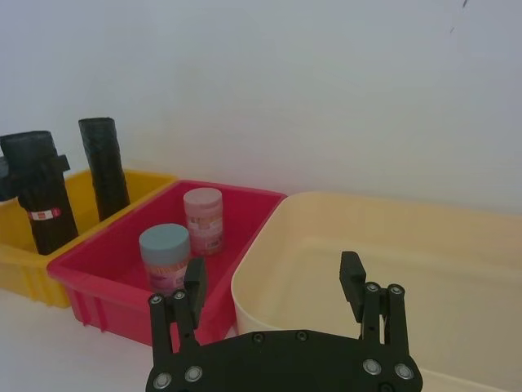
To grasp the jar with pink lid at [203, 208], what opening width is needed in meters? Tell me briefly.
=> It's about 0.045 m across.
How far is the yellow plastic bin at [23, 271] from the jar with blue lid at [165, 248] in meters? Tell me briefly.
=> approx 0.164 m
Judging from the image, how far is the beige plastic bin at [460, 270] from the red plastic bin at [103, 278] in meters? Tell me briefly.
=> It's about 0.425 m.
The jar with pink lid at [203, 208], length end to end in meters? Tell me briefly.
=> It's about 0.085 m long.
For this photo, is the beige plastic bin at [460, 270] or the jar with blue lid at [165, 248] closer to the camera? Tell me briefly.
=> The jar with blue lid is nearer the lens.
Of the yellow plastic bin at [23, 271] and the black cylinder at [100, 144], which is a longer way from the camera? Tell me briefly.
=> The black cylinder lies farther out.
